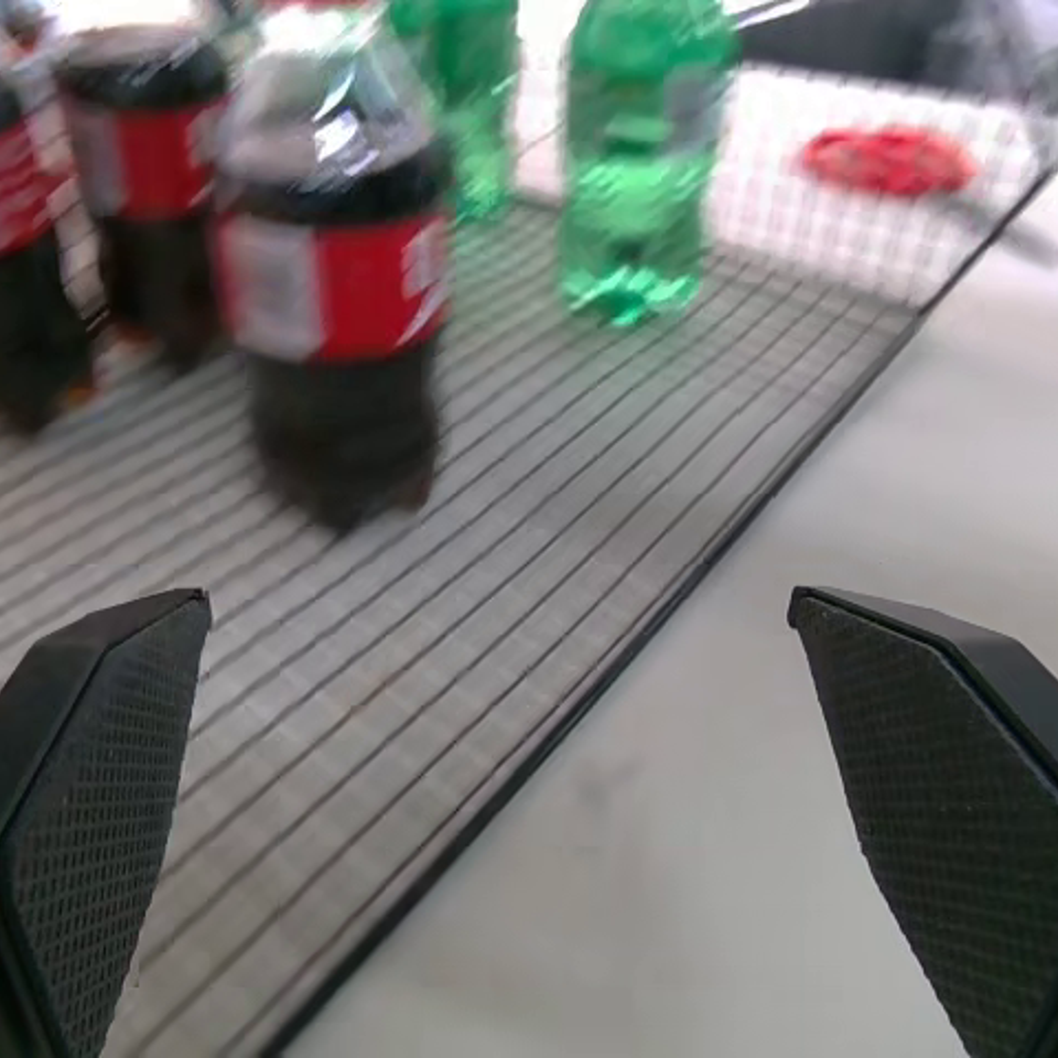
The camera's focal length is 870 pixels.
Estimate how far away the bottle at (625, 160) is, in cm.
32.0
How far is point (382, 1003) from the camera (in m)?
0.168
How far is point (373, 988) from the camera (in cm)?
17.0
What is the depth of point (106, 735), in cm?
7.3
